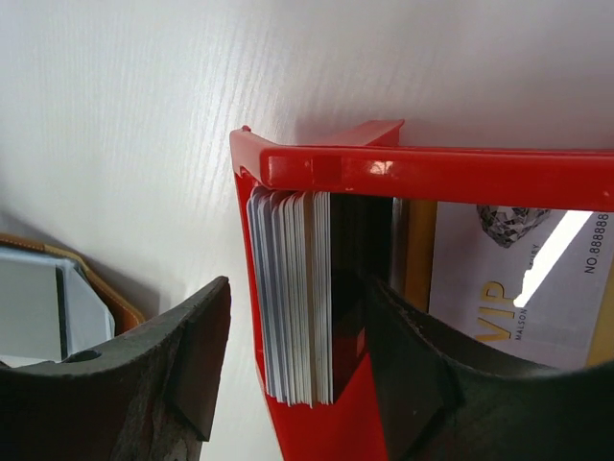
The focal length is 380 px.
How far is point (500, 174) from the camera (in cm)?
8.3
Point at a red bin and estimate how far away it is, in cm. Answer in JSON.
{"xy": [432, 173], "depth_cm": 8.7}
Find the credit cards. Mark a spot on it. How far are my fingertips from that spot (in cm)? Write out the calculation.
Where the fingertips would meet: at (298, 279), depth ≈ 14.9 cm
Credit cards: at (292, 289), depth ≈ 12.1 cm
Forward = object depth - fingertip depth = 12.1 - 14.9 = -2.8 cm
Right of the fingertips ≈ -0.1 cm
Down from the fingertips ≈ -0.1 cm
Distance = sqrt(forward^2 + right^2 + down^2) = sqrt((-2.8)^2 + (-0.1)^2 + (-0.1)^2) = 2.8 cm
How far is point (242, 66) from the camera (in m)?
0.174
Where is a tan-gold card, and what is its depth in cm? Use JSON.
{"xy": [414, 239], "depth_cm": 16.2}
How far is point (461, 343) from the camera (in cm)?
8.6
